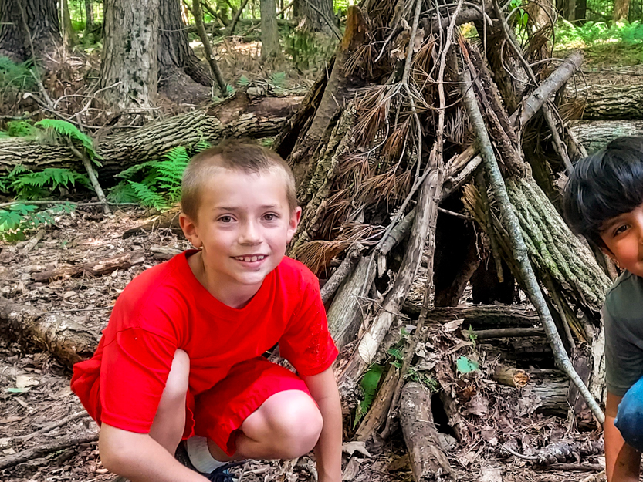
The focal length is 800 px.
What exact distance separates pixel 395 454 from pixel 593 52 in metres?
11.1

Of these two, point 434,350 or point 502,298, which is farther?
point 502,298

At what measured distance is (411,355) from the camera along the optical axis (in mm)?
2880

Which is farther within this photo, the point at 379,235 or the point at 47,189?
the point at 47,189

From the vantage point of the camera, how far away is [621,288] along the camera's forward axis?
6.60ft

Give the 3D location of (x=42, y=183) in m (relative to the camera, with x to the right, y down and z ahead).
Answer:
(-2.11, -0.45, 6.58)

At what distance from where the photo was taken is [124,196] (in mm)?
6506

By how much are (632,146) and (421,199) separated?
4.73 feet

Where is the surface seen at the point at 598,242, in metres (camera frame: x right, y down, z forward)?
(0.70, 0.00, 1.93)

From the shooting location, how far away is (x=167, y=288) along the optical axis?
2021mm

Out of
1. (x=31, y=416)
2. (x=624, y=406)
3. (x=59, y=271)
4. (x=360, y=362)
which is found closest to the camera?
(x=624, y=406)

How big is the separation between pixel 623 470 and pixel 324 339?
2.92ft

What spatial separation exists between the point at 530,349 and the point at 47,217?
13.3 feet

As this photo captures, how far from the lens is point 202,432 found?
228 centimetres

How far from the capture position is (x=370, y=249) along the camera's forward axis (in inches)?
124

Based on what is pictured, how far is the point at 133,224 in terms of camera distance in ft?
19.3

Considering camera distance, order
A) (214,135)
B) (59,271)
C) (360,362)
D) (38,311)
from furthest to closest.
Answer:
1. (214,135)
2. (59,271)
3. (38,311)
4. (360,362)

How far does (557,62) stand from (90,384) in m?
2.65

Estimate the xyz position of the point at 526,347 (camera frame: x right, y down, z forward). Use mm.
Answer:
(850, 442, 3236)

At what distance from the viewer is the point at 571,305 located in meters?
3.00

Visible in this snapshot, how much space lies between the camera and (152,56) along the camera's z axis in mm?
7342

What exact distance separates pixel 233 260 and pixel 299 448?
0.56 metres

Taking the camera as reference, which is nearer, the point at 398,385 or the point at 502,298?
the point at 398,385
